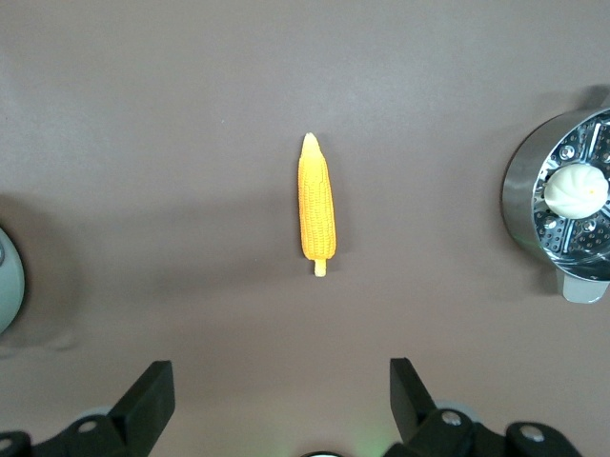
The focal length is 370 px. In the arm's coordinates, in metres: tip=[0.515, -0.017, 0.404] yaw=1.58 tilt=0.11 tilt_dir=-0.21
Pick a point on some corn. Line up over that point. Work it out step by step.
Corn: at (316, 213)
Going straight down, the gripper lands at: (303, 214)
Offset right in the image ~ 0.019 m
Offset up in the image ~ 0.002 m
Image right, in the arm's axes = (cos(yaw), sin(yaw)) = (cos(1.58), sin(1.58)) = (-0.009, 1.000)
Image up, in the arm's axes = (-sin(yaw), cos(yaw)) = (-1.000, -0.009)
Move = offset right * image right + offset up * image up = 0.019 * (-0.009, 1.000) + 0.002 * (-1.000, -0.009) = (-0.002, 0.019) m
Goal = tip + move = (0.515, -0.017) + (-0.002, 0.019) = (0.513, 0.002) m
Length of the move = sqrt((-0.002)**2 + 0.019**2) = 0.019 m
Lined up already (within 0.02 m)? 0.019 < 0.02, so yes
